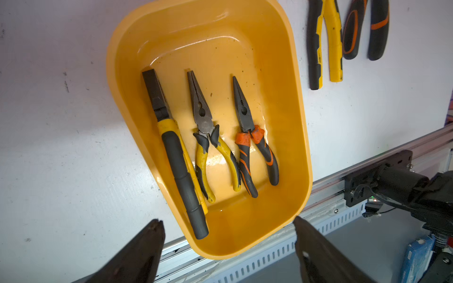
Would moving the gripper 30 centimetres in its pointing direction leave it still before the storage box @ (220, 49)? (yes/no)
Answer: No.
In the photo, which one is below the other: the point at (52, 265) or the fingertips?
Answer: The point at (52, 265).
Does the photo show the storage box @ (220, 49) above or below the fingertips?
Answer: Above.
